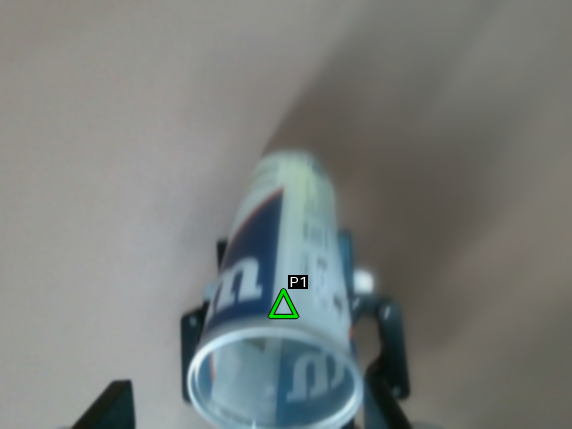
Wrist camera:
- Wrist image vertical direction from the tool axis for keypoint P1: up
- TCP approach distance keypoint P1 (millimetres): 18
